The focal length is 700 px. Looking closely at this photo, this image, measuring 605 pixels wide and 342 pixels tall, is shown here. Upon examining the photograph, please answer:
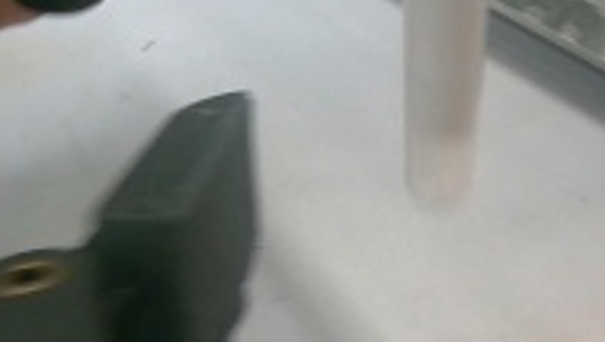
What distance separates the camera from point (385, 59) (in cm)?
31.9

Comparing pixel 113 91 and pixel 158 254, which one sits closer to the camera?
pixel 158 254

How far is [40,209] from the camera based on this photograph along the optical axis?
298 millimetres

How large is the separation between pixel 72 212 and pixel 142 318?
0.754ft

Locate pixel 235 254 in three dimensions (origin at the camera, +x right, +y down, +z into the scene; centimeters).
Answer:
(-0.8, 1.1, 9.1)

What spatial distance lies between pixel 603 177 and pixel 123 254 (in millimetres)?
212

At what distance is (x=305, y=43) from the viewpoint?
34.0cm

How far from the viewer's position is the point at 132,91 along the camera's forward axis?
0.341 m

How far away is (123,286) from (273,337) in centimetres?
16.1

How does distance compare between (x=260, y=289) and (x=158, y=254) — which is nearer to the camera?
(x=158, y=254)

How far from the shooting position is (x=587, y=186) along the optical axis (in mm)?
242

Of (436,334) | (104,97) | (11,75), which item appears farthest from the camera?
(11,75)

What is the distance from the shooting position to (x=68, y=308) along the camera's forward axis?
0.220ft

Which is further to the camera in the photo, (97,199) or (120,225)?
(97,199)

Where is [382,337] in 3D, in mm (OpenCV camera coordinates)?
(26, 53, 220)

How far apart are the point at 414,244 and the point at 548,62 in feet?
0.366

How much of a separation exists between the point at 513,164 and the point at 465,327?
73mm

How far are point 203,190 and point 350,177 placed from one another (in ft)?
0.635

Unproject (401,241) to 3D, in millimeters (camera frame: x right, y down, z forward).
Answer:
(36, 25, 245)

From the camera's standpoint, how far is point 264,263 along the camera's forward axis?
25.2 centimetres

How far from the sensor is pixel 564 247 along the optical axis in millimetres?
226

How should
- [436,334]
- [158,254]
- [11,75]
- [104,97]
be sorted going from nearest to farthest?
1. [158,254]
2. [436,334]
3. [104,97]
4. [11,75]

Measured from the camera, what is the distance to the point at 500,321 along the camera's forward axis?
0.701 feet
